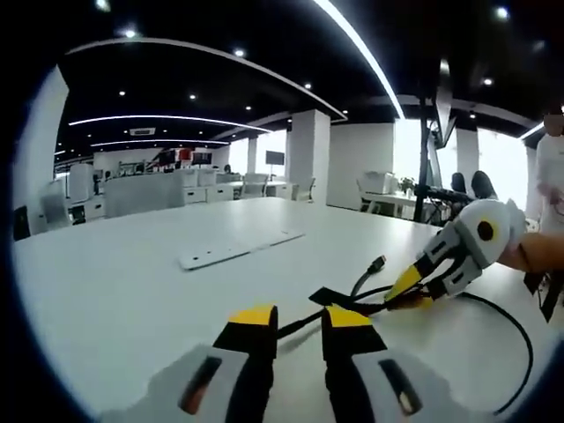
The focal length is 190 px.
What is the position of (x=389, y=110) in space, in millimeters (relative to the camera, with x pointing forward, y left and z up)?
(3771, -2438, 2717)

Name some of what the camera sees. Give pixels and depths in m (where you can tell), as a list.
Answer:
- black Velcro strap (328,294): 0.219 m
- black charging cable (530,349)
- flat white strip (238,249): 0.337 m
- white table (123,291)
- pillar (308,154): 4.184 m

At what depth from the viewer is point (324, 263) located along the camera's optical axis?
31.0cm

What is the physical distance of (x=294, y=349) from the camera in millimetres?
134

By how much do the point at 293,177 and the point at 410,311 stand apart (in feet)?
15.046

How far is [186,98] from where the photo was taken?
3.041m

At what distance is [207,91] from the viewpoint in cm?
296.6

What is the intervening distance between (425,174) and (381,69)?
7.059 ft

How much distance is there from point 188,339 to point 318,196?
14.817 feet

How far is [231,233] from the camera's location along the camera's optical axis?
1.428 ft

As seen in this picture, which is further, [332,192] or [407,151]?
[332,192]

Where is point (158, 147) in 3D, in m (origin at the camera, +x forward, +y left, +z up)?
(4.862, 4.773, 2.394)

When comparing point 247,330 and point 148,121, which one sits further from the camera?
point 148,121

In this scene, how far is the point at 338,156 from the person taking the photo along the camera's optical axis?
16.870 feet

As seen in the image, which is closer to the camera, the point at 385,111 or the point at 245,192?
the point at 245,192

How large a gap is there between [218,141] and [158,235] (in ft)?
22.013

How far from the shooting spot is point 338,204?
536.5 cm

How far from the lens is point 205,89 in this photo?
288.3 cm
